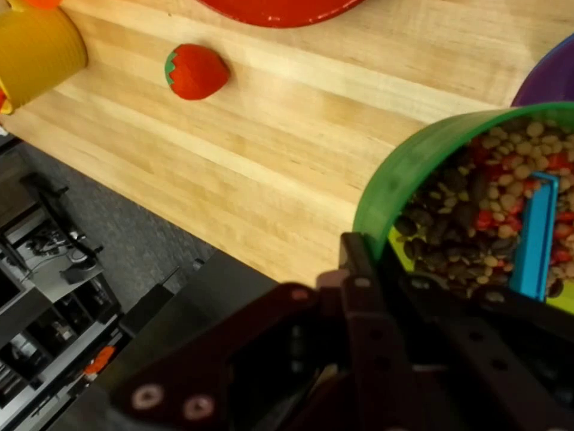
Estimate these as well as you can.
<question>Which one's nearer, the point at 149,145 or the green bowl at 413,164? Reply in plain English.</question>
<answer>The green bowl at 413,164, I think.</answer>
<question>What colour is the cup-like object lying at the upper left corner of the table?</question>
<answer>Yellow</answer>
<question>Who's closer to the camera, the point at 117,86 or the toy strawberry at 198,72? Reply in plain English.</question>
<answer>The toy strawberry at 198,72 is closest.</answer>
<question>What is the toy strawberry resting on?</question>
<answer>The wooden tabletop</answer>
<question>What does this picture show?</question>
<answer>A robot gripper is at the rim of a green container of mixed beans on a wooden tabletop, with a toy strawberry, a yellow cup and parts of other colourful dishes nearby.</answer>
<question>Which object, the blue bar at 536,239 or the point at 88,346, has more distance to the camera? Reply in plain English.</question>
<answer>That would be the point at 88,346.</answer>
